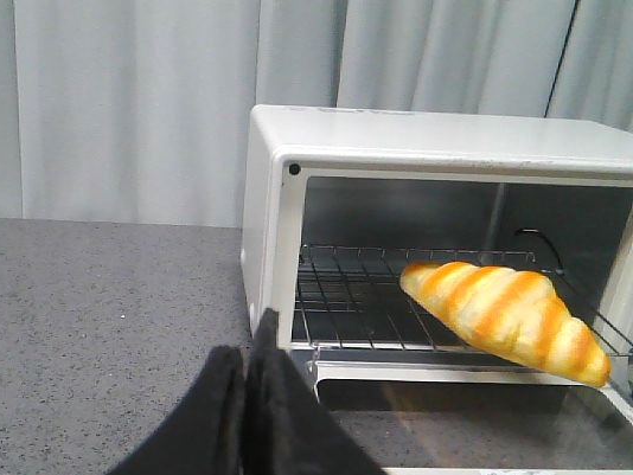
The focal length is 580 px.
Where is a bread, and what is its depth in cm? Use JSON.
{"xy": [507, 313], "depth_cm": 40.1}
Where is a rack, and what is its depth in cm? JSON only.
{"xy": [352, 305], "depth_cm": 60.1}
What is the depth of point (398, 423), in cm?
45.3
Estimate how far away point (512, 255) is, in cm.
62.2
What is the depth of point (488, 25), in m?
0.766
